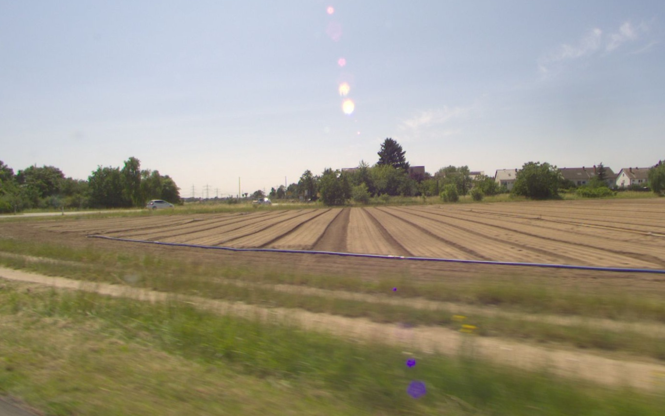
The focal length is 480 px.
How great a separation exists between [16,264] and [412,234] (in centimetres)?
1465

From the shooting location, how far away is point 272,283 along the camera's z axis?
8.49 m

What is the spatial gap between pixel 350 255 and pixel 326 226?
1475 cm

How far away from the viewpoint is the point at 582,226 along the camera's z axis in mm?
23972

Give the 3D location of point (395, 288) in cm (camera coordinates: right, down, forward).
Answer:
(115, 139, 854)

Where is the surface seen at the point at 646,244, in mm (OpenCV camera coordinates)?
(10540, 1189, 15204)

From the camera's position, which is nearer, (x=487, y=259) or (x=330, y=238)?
(x=487, y=259)

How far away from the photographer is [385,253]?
563 inches

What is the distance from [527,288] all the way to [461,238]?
12564 mm

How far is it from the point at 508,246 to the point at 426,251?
3.05 metres

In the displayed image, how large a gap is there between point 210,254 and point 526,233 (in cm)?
1371

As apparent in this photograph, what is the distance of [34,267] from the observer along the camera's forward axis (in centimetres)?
1318

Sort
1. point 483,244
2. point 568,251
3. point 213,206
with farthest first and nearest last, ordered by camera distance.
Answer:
point 213,206 > point 483,244 > point 568,251

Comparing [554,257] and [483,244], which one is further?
[483,244]

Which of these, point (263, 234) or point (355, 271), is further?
point (263, 234)

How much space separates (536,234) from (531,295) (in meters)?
14.0

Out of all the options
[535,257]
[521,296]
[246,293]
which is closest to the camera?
[521,296]

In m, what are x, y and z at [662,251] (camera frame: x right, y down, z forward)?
(9.51, 1.22, 12.99)

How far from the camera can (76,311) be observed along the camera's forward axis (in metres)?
7.19

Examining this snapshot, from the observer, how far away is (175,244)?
64.9 feet

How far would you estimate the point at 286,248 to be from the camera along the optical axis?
17.4m

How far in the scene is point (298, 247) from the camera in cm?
1717

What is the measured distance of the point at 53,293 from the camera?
9.25m
